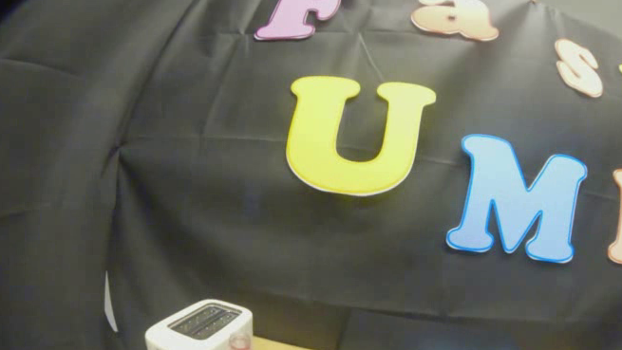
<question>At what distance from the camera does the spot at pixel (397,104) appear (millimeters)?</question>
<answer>730</answer>
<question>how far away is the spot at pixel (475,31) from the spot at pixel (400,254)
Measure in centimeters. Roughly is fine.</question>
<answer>78</answer>
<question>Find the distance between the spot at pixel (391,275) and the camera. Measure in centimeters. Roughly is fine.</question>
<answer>65</answer>
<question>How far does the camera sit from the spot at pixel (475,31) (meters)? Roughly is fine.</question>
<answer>0.74</answer>
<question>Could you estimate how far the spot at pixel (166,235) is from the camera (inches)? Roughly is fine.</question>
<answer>31</answer>
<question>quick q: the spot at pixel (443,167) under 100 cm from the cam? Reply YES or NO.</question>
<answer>YES</answer>
